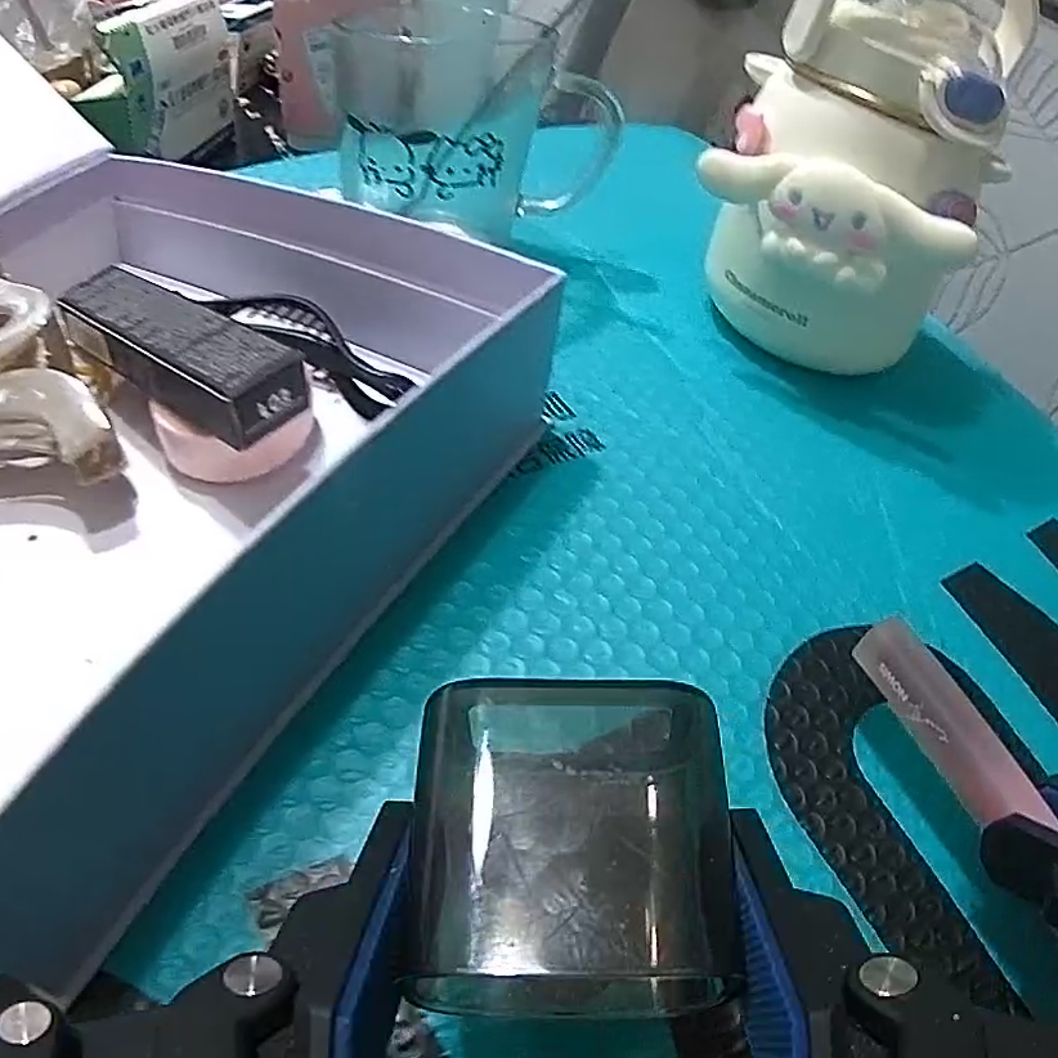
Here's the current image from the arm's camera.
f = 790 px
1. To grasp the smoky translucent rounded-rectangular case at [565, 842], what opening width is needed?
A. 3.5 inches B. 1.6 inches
B
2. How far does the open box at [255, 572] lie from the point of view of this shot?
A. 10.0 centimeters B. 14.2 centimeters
B
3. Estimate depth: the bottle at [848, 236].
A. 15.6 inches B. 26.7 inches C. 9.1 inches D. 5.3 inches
C
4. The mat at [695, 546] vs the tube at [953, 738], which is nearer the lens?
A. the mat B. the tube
B
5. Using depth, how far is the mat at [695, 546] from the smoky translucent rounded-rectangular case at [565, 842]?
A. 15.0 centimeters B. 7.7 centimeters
A
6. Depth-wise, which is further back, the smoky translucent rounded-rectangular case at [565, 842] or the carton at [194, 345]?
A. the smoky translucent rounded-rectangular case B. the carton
B
